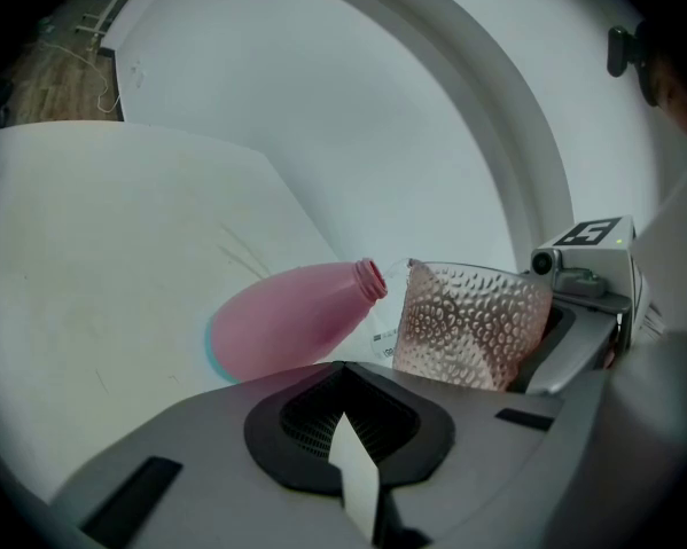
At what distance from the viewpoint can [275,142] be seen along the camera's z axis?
0.45 metres

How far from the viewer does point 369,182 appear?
0.47m

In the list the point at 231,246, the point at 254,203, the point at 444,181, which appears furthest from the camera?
the point at 444,181

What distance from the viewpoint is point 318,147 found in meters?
0.45

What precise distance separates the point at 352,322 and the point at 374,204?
460mm

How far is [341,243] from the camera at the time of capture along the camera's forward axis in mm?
542

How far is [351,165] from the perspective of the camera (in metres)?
0.46

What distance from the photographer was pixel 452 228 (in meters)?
0.48

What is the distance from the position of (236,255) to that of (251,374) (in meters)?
0.15

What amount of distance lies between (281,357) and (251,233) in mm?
206

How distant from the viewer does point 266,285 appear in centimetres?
10.9

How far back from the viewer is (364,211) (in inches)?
19.65

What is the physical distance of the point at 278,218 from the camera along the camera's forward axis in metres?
0.33

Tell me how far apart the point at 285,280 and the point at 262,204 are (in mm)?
264

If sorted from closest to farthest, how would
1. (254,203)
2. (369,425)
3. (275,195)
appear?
1. (369,425)
2. (254,203)
3. (275,195)

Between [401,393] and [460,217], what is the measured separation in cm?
57.1

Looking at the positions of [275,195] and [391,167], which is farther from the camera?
[391,167]

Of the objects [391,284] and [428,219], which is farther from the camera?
[391,284]

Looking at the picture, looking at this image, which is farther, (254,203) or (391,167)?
(391,167)

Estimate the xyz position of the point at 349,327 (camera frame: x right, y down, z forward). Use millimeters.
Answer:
(4, 33, 106)

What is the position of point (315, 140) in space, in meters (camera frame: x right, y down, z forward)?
(-0.081, -0.398, 0.438)

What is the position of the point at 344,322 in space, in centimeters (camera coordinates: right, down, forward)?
(0.1, 2.9, 10.0)

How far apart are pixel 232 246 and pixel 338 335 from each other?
18.0 centimetres
